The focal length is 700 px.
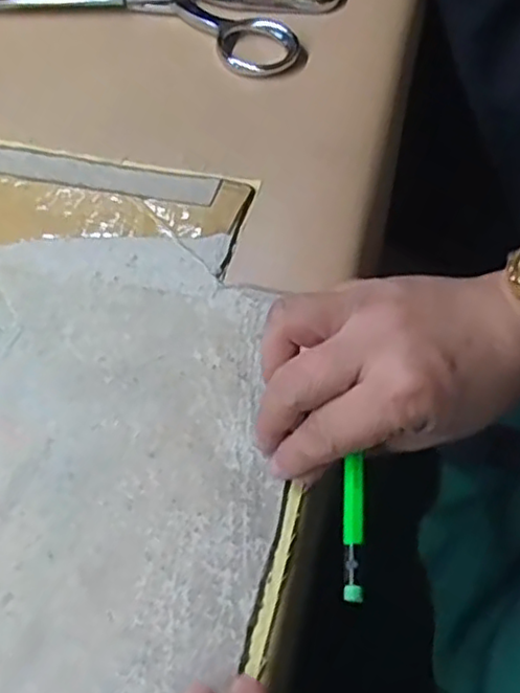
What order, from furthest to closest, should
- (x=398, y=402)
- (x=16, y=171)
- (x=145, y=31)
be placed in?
(x=145, y=31), (x=16, y=171), (x=398, y=402)

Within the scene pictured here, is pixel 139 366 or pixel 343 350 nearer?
pixel 343 350

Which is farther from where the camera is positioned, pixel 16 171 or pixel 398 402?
pixel 16 171

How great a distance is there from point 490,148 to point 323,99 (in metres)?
0.150

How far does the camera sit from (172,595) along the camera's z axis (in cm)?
27.6

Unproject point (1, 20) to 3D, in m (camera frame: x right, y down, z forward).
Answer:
(-0.166, -0.209, 0.441)

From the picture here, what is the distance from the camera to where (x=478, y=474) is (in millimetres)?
351

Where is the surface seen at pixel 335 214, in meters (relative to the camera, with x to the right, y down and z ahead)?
(0.038, -0.067, 0.351)

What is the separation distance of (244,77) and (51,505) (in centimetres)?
25.5

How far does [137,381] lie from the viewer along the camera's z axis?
31.9cm

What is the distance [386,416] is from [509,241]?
0.310m

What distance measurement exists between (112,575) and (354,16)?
336mm

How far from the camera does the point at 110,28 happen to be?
0.431m

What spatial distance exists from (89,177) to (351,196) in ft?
0.459

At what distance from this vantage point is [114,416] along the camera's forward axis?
1.024 feet

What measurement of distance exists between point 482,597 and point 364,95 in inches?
10.59

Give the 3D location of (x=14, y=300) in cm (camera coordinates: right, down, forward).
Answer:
(-12.0, -2.2, 34.5)

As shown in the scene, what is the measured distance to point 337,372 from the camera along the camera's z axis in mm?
255

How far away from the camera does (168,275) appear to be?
0.341 metres

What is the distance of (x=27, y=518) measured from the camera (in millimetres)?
296

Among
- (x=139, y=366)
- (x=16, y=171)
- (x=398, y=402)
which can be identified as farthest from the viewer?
(x=16, y=171)

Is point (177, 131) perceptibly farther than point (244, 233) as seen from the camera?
Yes

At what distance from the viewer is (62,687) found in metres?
0.267
